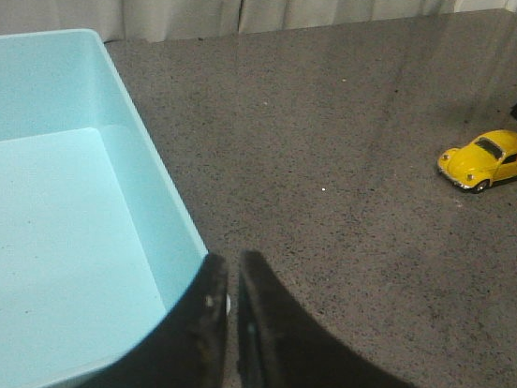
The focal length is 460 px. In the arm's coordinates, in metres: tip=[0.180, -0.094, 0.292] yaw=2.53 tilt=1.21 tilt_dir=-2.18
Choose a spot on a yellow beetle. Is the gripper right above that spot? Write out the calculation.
Yellow beetle: at (498, 156)
Going straight down, the gripper lands: below the image
Error right in the image ≈ 0.260 m
Error up in the image ≈ 0.282 m
Image right, in the arm's axes = (cos(yaw), sin(yaw)) = (cos(2.53), sin(2.53)) = (-0.819, 0.574)
Image up, in the arm's axes = (-sin(yaw), cos(yaw)) = (-0.574, -0.819)
Move = error right · image right + error up · image up = 0.260 · (-0.819, 0.574) + 0.282 · (-0.574, -0.819) = (-0.375, -0.082) m
New position = tip + move = (0.180, -0.094) + (-0.375, -0.082) = (-0.195, -0.176) m
Distance to move = √((-0.375)² + (-0.082)²) = 0.384 m
Lined up (within 0.02 m)? 0.384 ≥ 0.02, so no
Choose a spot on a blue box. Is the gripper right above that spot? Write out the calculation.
Blue box: at (67, 245)
Going straight down, the gripper lands: below the image
Error right in the image ≈ -0.117 m
Error up in the image ≈ 0.167 m
Image right, in the arm's axes = (cos(yaw), sin(yaw)) = (cos(2.53), sin(2.53)) = (-0.819, 0.574)
Image up, in the arm's axes = (-sin(yaw), cos(yaw)) = (-0.574, -0.819)
Move = error right · image right + error up · image up = -0.117 · (-0.819, 0.574) + 0.167 · (-0.574, -0.819) = (0.000, -0.204) m
New position = tip + move = (0.180, -0.094) + (0.000, -0.204) = (0.180, -0.298) m
Distance to move = √(0.000² + (-0.204)²) = 0.204 m
Lined up (within 0.02 m)? 0.204 ≥ 0.02, so no
